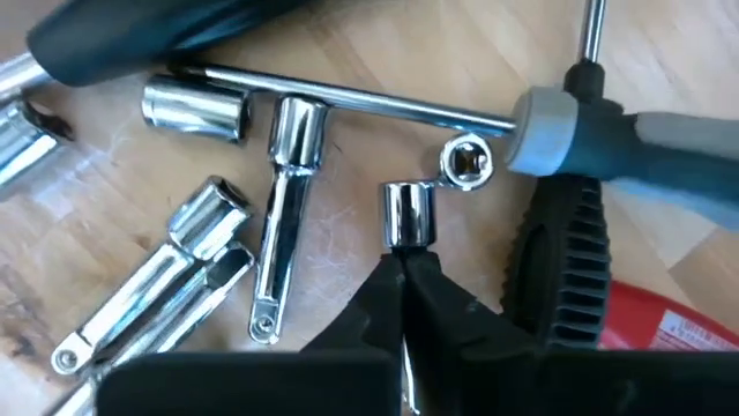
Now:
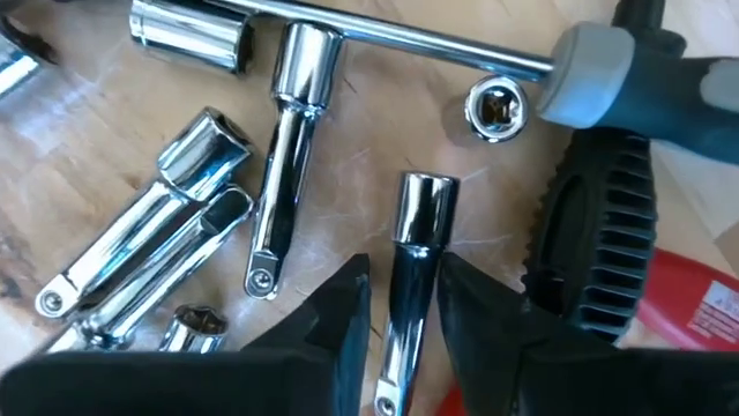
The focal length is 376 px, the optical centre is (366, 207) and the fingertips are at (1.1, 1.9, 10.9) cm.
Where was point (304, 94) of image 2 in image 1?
[296, 158]
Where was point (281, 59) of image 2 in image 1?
[275, 128]
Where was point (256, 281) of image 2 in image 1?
[260, 326]
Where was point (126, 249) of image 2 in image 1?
[137, 306]
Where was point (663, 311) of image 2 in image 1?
[625, 339]
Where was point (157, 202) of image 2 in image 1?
[166, 262]
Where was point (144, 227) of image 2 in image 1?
[154, 285]
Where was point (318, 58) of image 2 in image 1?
[308, 127]
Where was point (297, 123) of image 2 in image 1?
[291, 184]
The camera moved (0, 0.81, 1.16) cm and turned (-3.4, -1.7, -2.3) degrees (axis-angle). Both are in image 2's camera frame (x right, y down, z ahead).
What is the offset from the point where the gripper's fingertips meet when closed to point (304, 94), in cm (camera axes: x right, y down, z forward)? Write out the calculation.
Match in image 1: (296, 158)
Lens distortion: small
Corrected for the turn = (296, 158) rotated by (3.4, 1.7, 2.3) degrees = (309, 133)
Shift in y = 133 - 94 = 39 px
Pixels from centre = 133 - 207 = -74 px
Depth = (focal length * move down - pixels from centre * move ahead) / shift = (376 * 0.81 - (-74) * 1.16) / 39 = (304.56 - (-85.84)) / 39 = 390.4 / 39 = 10.0 cm
Right of the camera = (x - centre x) * depth / focal length = (304 - 366) * 10.0 / 376 = -1.6 cm
Down from the camera = (y - centre y) * depth / focal length = (94 - 207) * 10.0 / 376 = -3.0 cm
From the fingertips = (right, down, depth) - fingertips = (-1.6, -3.0, 10.0) - (1.1, 1.9, 10.9) = (-2.7, -4.9, -0.9) cm
Would closing now pinch that exact spot? no
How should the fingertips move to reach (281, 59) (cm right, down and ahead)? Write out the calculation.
Match in image 1: (275, 128)
Lens distortion: small
Corrected for the turn = (275, 128) rotated by (3.4, 1.7, 2.3) degrees = (289, 102)
Shift in y = 102 - 59 = 43 px
Pixels from centre = 102 - 207 = -105 px
Depth = (focal length * move down - pixels from centre * move ahead) / shift = (376 * 0.81 - (-105) * 1.16) / 43 = (304.56 - (-121.8)) / 43 = 426.36 / 43 = 9.9 cm
Right of the camera = (x - centre x) * depth / focal length = (281 - 366) * 9.9 / 376 = -2.2 cm
Down from the camera = (y - centre y) * depth / focal length = (59 - 207) * 9.9 / 376 = -3.9 cm
From the fingertips = (right, down, depth) - fingertips = (-2.2, -3.9, 9.9) - (1.1, 1.9, 10.9) = (-3.3, -5.8, -1.0) cm
Would closing now pinch that exact spot? no
